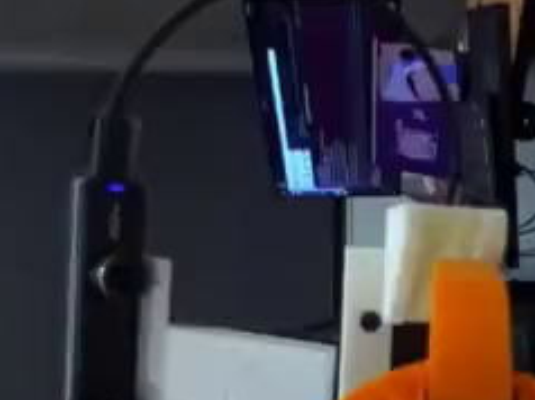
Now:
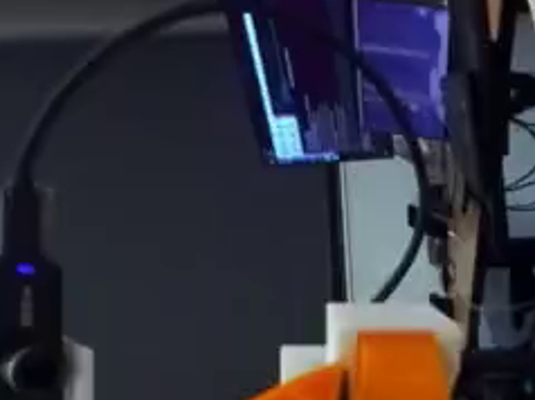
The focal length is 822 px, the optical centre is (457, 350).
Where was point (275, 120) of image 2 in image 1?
[289, 153]
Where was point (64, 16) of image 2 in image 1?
[92, 49]
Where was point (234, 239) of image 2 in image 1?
[243, 267]
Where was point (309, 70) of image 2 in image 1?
[326, 107]
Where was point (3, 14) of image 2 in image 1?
[34, 44]
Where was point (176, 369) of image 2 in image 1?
hidden
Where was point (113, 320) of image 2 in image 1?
hidden
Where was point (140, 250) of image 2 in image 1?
hidden
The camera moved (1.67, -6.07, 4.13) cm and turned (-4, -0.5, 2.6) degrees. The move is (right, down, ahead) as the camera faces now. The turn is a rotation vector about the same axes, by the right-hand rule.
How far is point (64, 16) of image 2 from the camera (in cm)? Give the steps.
In image 1: (92, 49)
Lens distortion: small
Corrected for the turn = (92, 49) rotated by (4, 0.5, -2.6) degrees = (76, 1)
Disparity in y = 1 - 16 = -15 px
Pixels from centre = 1 - 350 = -349 px
Depth = (focal length · move down - pixels from centre · move ahead) / disparity = (822 · (-6.07) - (-349) · 4.13) / (-15) = (-4989.54 - (-1441.37)) / (-15) = -3548.17 / (-15) = 236.5 cm
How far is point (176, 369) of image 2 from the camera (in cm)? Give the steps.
In image 1: hidden, so can't triangulate
Depth by eye ≈ 214.1 cm
